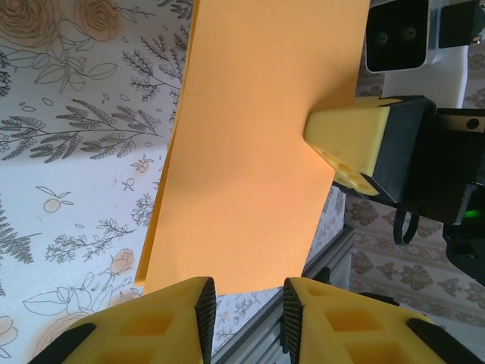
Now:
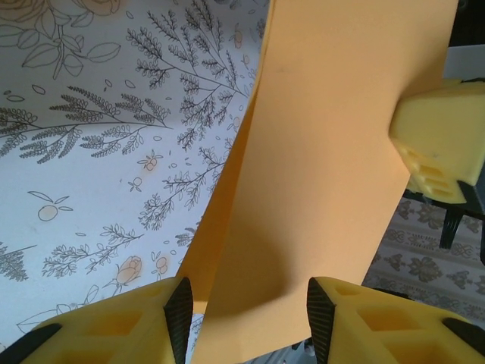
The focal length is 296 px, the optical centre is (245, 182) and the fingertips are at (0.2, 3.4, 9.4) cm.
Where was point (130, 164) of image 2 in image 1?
[124, 166]
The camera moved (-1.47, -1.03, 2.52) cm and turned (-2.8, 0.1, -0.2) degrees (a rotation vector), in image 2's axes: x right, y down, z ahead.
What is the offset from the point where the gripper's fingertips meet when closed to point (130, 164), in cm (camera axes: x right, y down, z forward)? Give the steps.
In image 1: (124, 166)
Lens distortion: small
With the camera's turn undone = (124, 166) rotated by (2.8, -0.1, 0.2) degrees = (123, 151)
Parallax in y = 151 - 164 = -13 px
Pixels from centre = 151 - 182 = -31 px
Depth = (focal length × move down - pixels from centre × move ahead) / parallax = (296 × (-1.03) - (-31) × 2.52) / (-13) = (-304.88 - (-78.12)) / (-13) = -226.76 / (-13) = 17.4 cm
Right of the camera = (x - centre x) × depth / focal length = (130 - 245) × 17.4 / 296 = -6.8 cm
Down from the camera = (y - centre y) × depth / focal length = (164 - 182) × 17.4 / 296 = -1.1 cm
Offset = (right, down, depth) - fingertips = (-6.8, -1.1, 17.4) - (0.2, 3.4, 9.4) = (-7.0, -4.5, 8.0) cm
If I closed now, would that point be between the fingertips? no
